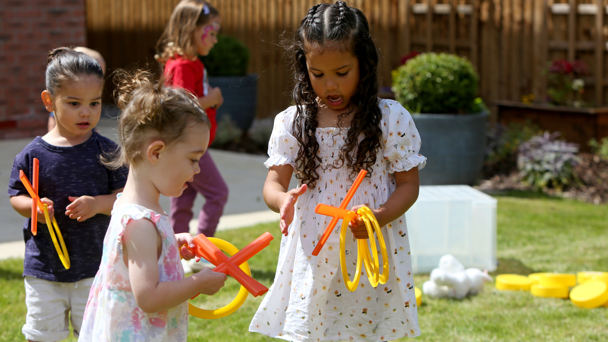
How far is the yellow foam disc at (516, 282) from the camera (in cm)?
393.4
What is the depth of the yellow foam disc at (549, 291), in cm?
376.0
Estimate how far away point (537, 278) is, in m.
3.918
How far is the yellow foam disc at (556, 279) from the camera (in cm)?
381.4
